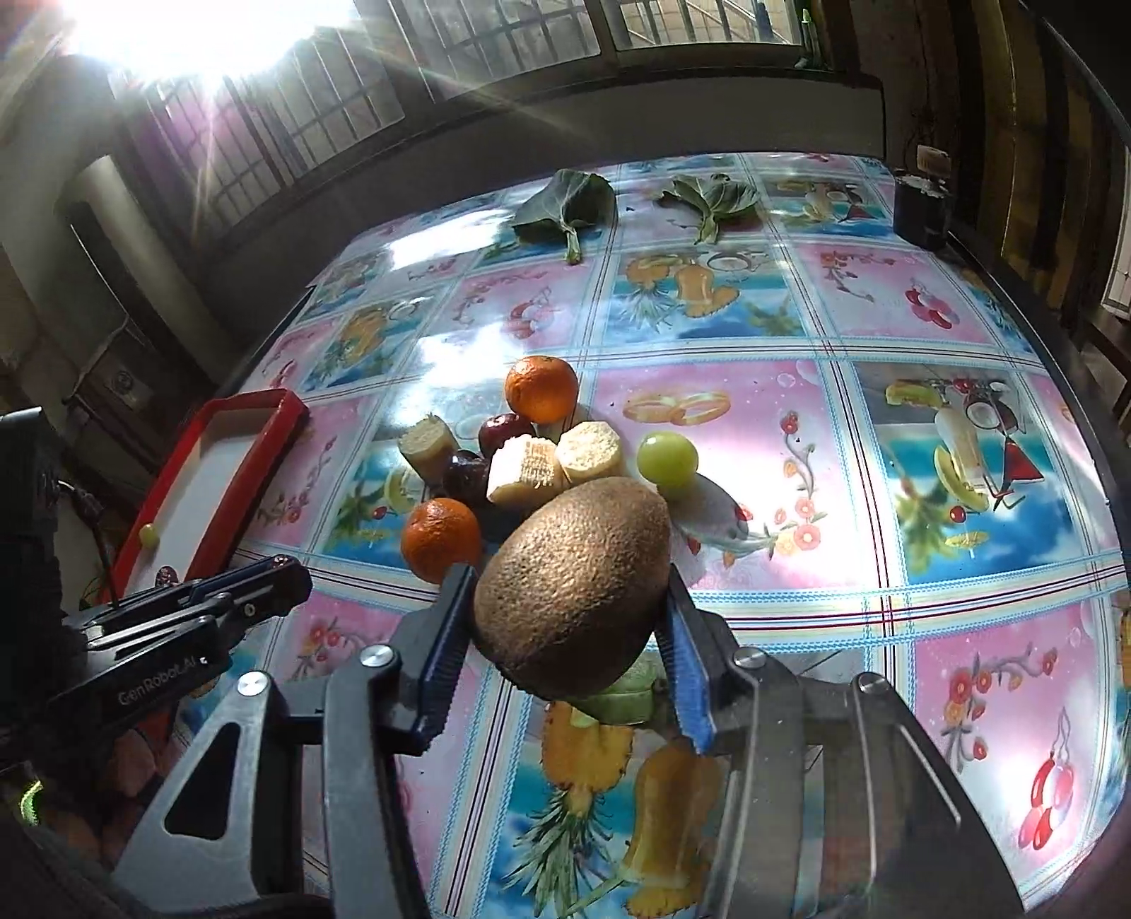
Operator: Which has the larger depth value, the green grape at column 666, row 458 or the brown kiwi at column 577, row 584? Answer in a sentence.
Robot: Looking at the green grape at column 666, row 458 and the brown kiwi at column 577, row 584, the one further back is the green grape.
